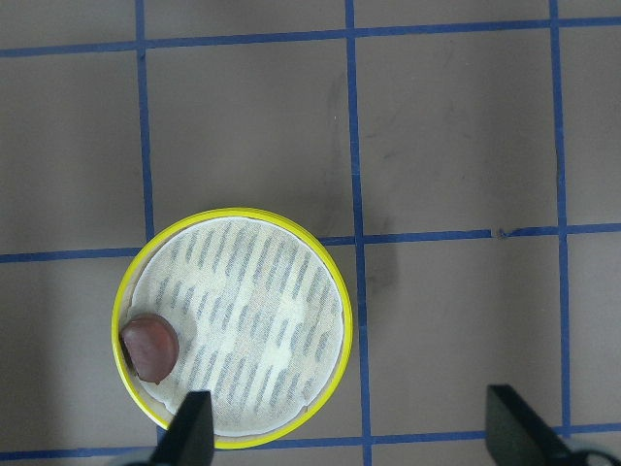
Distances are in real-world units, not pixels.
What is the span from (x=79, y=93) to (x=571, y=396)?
2.226ft

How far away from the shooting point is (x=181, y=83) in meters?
0.519

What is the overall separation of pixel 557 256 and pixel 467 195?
12.8cm

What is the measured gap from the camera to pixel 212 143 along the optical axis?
0.521m

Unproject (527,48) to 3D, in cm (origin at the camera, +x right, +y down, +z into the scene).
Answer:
(24.4, -21.0, 51.6)

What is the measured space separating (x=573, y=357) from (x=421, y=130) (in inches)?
12.72

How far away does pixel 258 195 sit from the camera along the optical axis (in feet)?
1.715

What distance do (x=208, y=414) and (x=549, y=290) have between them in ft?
1.621

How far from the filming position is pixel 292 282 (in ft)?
1.445

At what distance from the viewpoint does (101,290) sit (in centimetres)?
52.7

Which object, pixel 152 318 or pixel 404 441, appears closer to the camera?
pixel 152 318

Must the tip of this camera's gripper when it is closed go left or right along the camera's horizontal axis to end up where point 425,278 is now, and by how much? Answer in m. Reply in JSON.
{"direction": "right", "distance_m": 0.117}

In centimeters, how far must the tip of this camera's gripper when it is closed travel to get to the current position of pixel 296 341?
28.8

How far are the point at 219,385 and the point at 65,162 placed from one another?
1.032 ft

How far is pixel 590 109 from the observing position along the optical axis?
0.519 metres

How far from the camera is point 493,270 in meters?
0.525

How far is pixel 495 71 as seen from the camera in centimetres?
51.8

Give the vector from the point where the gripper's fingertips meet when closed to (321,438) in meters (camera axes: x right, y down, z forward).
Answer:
(-0.005, 0.187, 0.373)

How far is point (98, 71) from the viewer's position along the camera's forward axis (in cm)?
51.8

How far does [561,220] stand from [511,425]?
1.520 feet

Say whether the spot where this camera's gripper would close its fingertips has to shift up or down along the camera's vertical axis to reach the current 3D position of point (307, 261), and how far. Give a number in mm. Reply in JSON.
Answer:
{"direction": "up", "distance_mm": 29}

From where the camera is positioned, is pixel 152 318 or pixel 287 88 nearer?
pixel 152 318

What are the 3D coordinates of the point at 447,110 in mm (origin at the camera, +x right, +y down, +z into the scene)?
(152, -139, 519)

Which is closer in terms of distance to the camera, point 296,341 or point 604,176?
point 296,341

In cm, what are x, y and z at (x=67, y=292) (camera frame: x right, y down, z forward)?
(-29.3, 7.4, 52.7)
